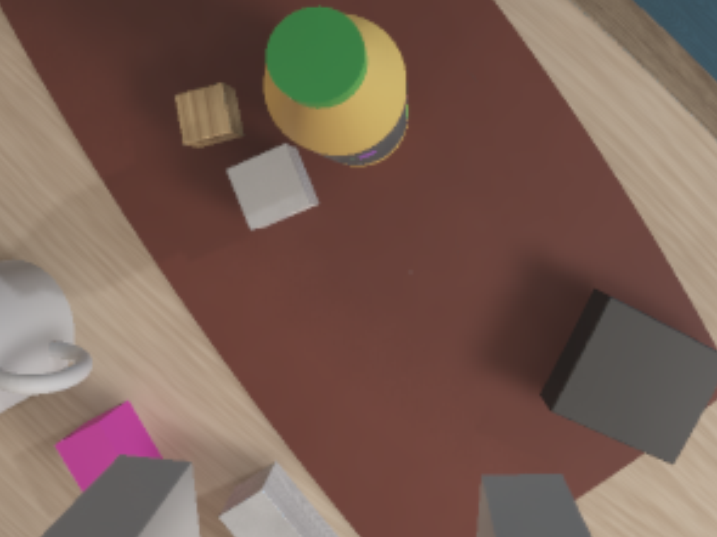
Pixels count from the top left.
range to the bottle at (326, 74) from gripper tips: 13.6 centimeters
alignment offset from the tool axis to the block at (210, 115): Left by 9.1 centimeters and up by 8.4 centimeters
delta to the block at (273, 185) (gripper frame): Left by 5.6 centimeters, up by 4.7 centimeters and forward by 23.6 centimeters
delta to the surface at (331, 173) (gripper frame): Left by 3.1 centimeters, up by 5.2 centimeters and forward by 26.9 centimeters
camera depth of the block at (210, 115): 32.7 centimeters
sideways alignment to the block at (105, 443): Left by 15.5 centimeters
